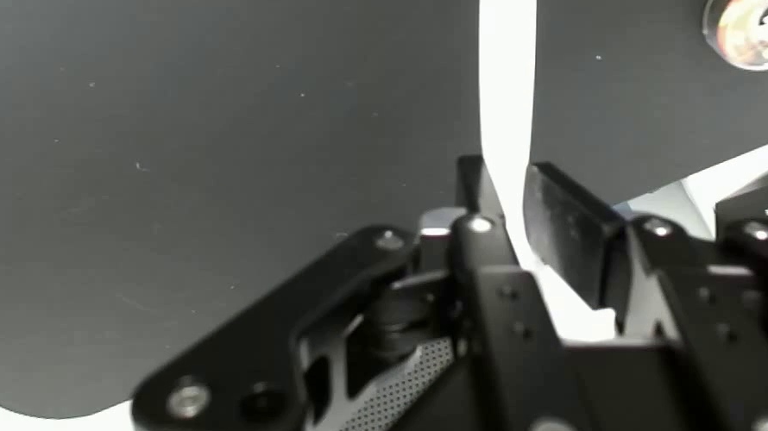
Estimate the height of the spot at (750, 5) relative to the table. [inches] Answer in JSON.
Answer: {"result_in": 0.7}
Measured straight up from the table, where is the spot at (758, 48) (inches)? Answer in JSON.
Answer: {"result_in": 0.7}
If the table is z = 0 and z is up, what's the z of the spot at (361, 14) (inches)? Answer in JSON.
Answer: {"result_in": 0.0}
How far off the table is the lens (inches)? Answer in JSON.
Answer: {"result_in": 11.6}
